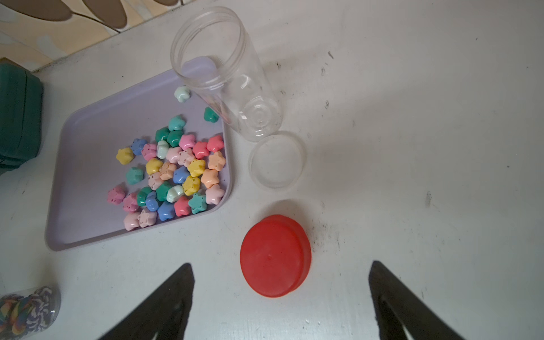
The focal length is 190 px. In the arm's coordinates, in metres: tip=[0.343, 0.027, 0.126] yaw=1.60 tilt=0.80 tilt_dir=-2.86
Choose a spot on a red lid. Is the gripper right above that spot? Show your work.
Red lid: at (274, 256)
Going straight down, the gripper lands at: (300, 254)
Gap right in the image ≈ -0.024 m
Gap up in the image ≈ -0.002 m
Image right, in the arm's axes = (cos(yaw), sin(yaw)) = (cos(1.60), sin(1.60)) = (-0.029, 1.000)
Image up, in the arm's axes = (-sin(yaw), cos(yaw)) = (-1.000, -0.029)
Move = gap right × image right + gap up × image up = -0.024 × (-0.029, 1.000) + (-0.002) × (-1.000, -0.029) = (0.003, -0.024) m
New position = tip + move = (0.343, 0.027) + (0.003, -0.024) = (0.346, 0.003) m
Length of the move = √(0.003² + (-0.024)²) = 0.024 m
Lined up (within 0.02 m)? 0.024 ≥ 0.02, so no
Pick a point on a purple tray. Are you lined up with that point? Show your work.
Purple tray: at (88, 153)
Going straight down, the gripper lands at: (300, 254)
Gap right in the image ≈ -0.359 m
Gap up in the image ≈ 0.132 m
Image right, in the arm's axes = (cos(yaw), sin(yaw)) = (cos(1.60), sin(1.60)) = (-0.029, 1.000)
Image up, in the arm's axes = (-sin(yaw), cos(yaw)) = (-1.000, -0.029)
Move = gap right × image right + gap up × image up = -0.359 × (-0.029, 1.000) + 0.132 × (-1.000, -0.029) = (-0.122, -0.363) m
New position = tip + move = (0.343, 0.027) + (-0.122, -0.363) = (0.221, -0.336) m
Length of the move = √((-0.122)² + (-0.363)²) = 0.383 m
Lined up (within 0.02 m)? 0.383 ≥ 0.02, so no
